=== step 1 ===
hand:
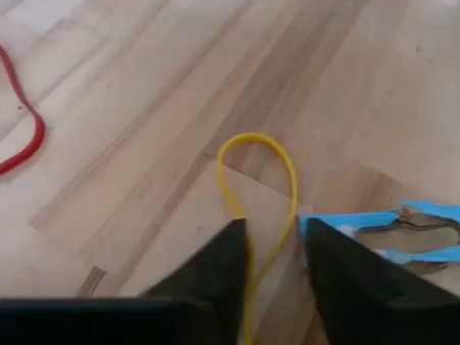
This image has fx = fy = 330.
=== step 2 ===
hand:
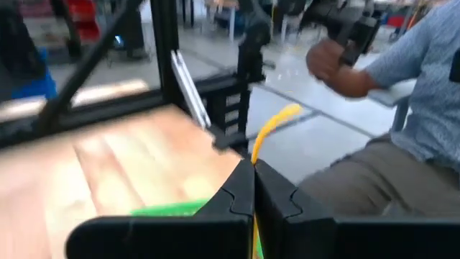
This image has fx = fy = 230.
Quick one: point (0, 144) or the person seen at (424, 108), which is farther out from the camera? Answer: Of the person seen at (424, 108) and point (0, 144), the camera is farther from the person seen at (424, 108).
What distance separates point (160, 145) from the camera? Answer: From the look of it, point (160, 145) is 37.1 cm from the camera.
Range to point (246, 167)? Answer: In this image, the depth of point (246, 167) is roughly 9.6 cm.
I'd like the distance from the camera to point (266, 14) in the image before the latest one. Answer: Point (266, 14) in the image before the latest one appears at a camera distance of 12.0 cm.
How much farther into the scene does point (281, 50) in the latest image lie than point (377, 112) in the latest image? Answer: From the camera, point (281, 50) in the latest image is more distant than point (377, 112) in the latest image by 213.7 cm.
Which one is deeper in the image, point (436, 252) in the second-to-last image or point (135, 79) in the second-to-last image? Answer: From the camera's viewpoint, the farther of point (135, 79) in the second-to-last image and point (436, 252) in the second-to-last image is point (135, 79) in the second-to-last image.
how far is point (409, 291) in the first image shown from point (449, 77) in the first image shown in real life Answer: The estimated distance from point (409, 291) in the first image shown to point (449, 77) in the first image shown is 8.2 cm.
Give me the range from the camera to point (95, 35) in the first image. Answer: The picture puts point (95, 35) in the first image at a depth of 11.7 cm.
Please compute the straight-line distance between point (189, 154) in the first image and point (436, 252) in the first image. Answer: Going straight from point (189, 154) in the first image to point (436, 252) in the first image covers 7.2 cm.
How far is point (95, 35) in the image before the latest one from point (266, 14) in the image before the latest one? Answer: From point (95, 35) in the image before the latest one to point (266, 14) in the image before the latest one it is 6.1 cm.
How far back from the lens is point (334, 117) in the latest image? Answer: In camera coordinates, point (334, 117) in the latest image has a depth of 229.8 cm.
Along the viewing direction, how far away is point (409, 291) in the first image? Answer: Point (409, 291) in the first image lies at roughly 5.7 cm from the camera.
